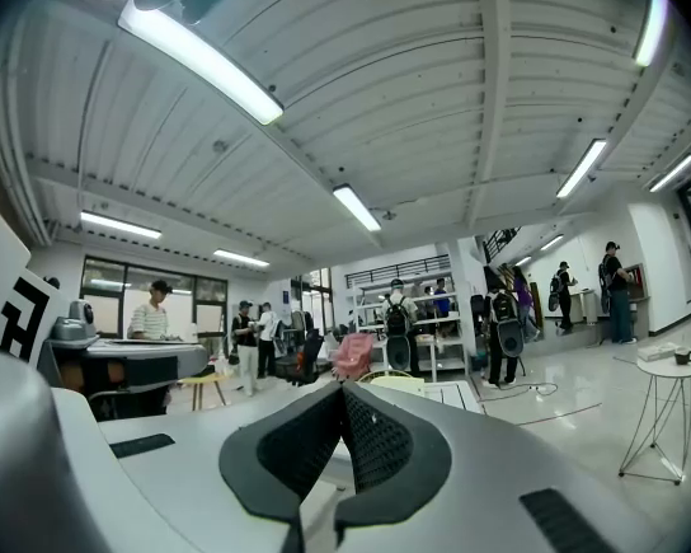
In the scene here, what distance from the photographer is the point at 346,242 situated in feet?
13.496

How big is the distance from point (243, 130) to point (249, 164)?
43.8 centimetres

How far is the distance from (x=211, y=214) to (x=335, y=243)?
2.462m

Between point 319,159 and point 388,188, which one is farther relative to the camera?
point 388,188

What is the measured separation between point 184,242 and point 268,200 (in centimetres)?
221.3

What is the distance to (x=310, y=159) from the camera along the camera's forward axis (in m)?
1.875

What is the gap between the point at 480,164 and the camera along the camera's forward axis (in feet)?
6.125

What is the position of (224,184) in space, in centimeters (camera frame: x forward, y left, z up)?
(198.4, 145.3, 112.5)

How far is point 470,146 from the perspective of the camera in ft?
5.613

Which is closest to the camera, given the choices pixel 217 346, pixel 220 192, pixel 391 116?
pixel 391 116

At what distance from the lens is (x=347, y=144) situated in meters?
1.730

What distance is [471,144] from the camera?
1671mm

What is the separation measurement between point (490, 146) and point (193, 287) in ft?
19.278

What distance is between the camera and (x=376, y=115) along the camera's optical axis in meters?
1.416

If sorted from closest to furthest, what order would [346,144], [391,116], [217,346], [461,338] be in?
[391,116], [346,144], [461,338], [217,346]

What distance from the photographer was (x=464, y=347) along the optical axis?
2.938 metres

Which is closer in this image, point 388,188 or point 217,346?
point 388,188

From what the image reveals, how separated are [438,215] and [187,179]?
12.661 feet

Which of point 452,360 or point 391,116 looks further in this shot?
point 452,360

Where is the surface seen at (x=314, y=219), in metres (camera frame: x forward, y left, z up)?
(3.073, 0.506, 0.943)

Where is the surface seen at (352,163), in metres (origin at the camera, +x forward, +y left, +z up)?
(1.995, -0.080, 1.269)

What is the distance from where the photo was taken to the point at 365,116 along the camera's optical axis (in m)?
1.428

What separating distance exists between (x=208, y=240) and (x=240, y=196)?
1650mm
